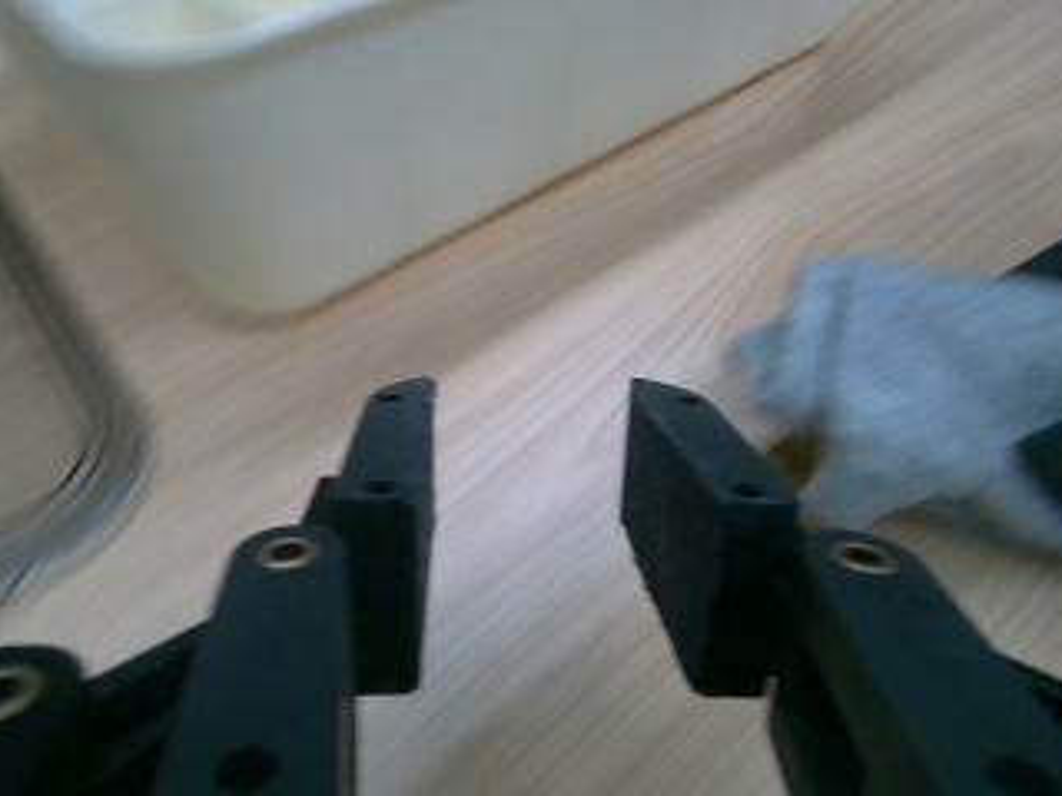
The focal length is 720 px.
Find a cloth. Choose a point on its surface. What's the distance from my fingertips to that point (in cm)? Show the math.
Where the fingertips would meet: pixel (527, 439), depth ≈ 11.2 cm
Cloth: pixel (917, 363), depth ≈ 13.4 cm
Ahead = object depth - fingertip depth = 13.4 - 11.2 = 2.2 cm
Right of the fingertips ≈ 7.6 cm
Down from the fingertips ≈ -1.3 cm
Straight-line distance = √(ahead² + right² + down²) = √(2.2² + 7.6² + (-1.3)²) = 8.0 cm
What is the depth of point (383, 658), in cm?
8.0
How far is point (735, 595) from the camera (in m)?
0.074
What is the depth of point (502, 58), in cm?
18.2
